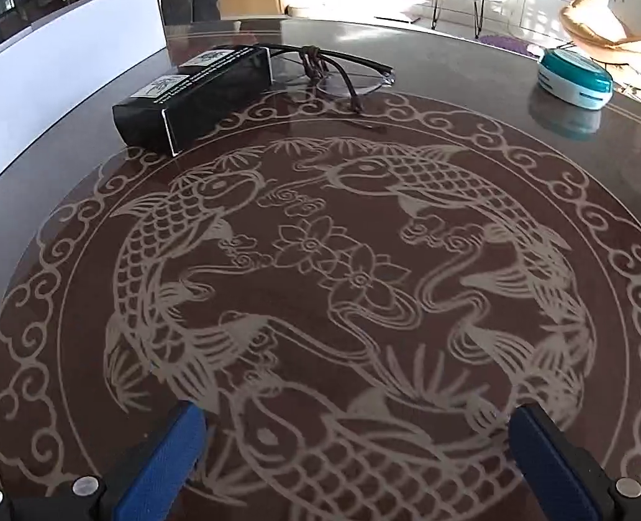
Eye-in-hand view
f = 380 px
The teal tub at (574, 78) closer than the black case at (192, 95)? Nope
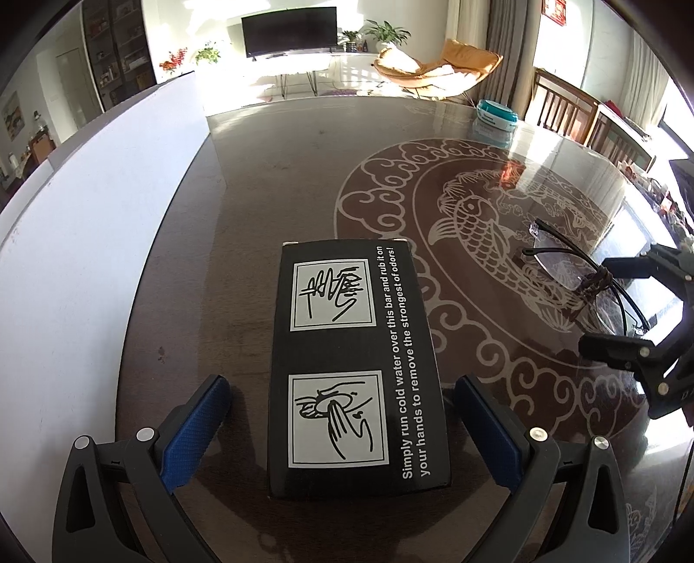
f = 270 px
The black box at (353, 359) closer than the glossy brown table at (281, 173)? Yep
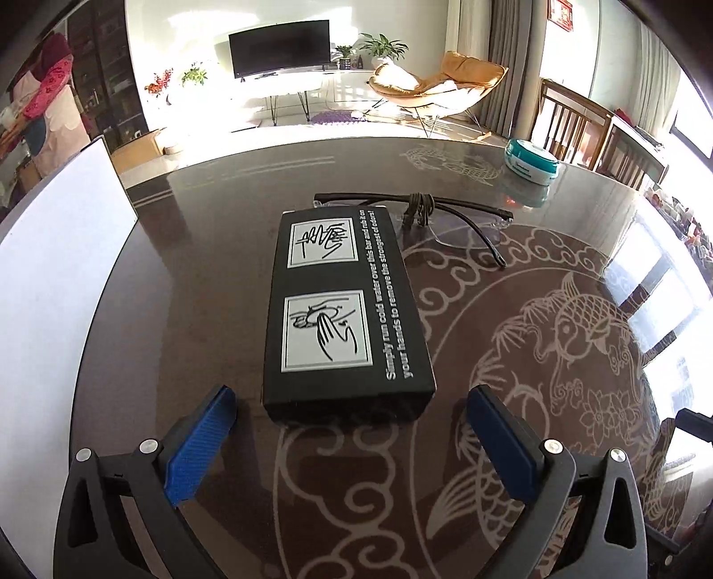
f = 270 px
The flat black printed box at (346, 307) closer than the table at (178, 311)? Yep
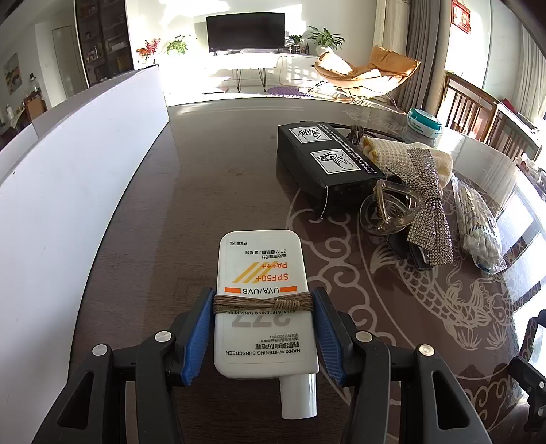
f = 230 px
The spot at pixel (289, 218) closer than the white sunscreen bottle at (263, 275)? Nope
